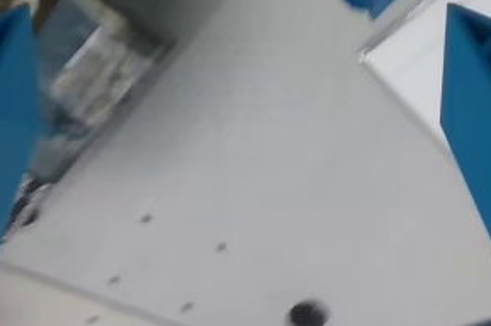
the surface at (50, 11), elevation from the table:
16 mm
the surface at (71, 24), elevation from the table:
24 mm
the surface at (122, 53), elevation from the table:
30 mm
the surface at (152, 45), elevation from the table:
28 mm
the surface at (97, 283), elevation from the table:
0 mm
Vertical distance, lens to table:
370 mm
